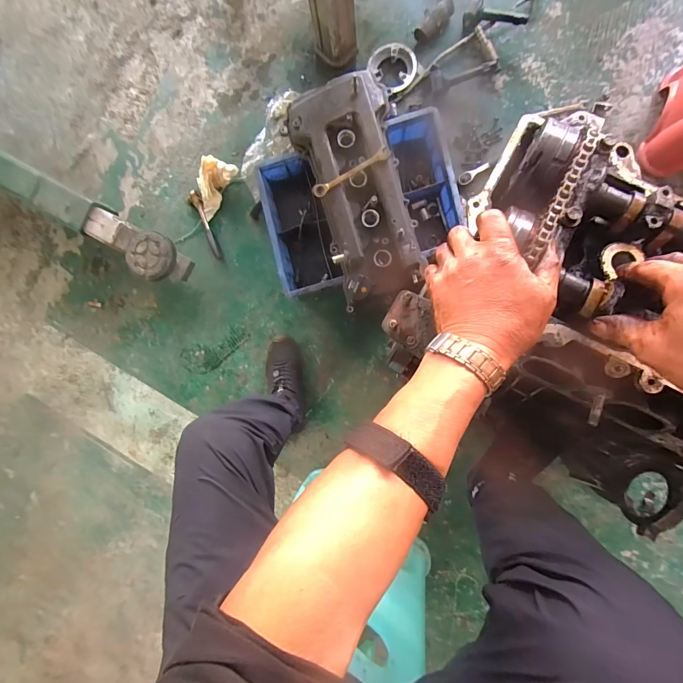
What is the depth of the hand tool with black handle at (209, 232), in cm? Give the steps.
Endpoints: (191, 190), (222, 260)
Real span ≈ 20.4 cm
Span in the image = √((222 - 191)² + (260 - 190)²) = 77 px
Focal length ≈ 340 px
Depth = focal length × real span / span in the image = 340 × 20.4 / 77 = 90.1 cm
